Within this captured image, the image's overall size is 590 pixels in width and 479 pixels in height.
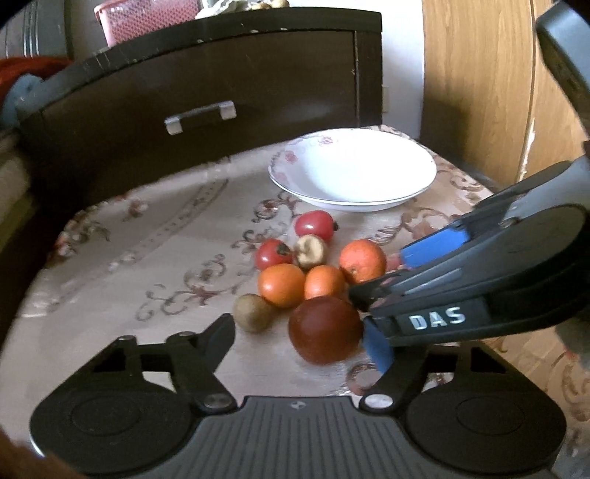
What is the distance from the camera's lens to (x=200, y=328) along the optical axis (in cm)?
18.0

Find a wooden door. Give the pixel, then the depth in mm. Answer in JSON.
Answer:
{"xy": [490, 85], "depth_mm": 467}

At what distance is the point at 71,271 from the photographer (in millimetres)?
230

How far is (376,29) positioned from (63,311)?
50.4cm

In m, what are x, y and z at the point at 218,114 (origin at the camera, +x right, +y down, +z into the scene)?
(-0.094, -0.170, 0.289)

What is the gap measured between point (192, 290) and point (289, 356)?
0.096 m

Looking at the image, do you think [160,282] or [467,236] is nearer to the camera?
[467,236]

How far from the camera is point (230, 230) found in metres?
0.256

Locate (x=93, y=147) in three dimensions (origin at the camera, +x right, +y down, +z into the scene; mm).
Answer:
(-264, -140, 264)

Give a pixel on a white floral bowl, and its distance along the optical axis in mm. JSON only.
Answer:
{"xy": [354, 170], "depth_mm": 299}

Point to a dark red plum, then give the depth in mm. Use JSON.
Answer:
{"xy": [325, 329], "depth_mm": 136}

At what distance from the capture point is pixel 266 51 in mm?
268

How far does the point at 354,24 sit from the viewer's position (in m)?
0.262

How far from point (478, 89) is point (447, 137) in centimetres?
21.0

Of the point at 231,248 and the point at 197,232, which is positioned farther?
the point at 197,232

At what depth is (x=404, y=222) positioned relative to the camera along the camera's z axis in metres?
0.234

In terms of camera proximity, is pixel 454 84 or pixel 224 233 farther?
pixel 454 84

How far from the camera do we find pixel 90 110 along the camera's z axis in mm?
234

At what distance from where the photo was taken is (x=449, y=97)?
2.060 feet

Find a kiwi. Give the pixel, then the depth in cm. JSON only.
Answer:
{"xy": [253, 312], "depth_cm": 16.5}

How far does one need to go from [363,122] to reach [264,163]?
0.164m
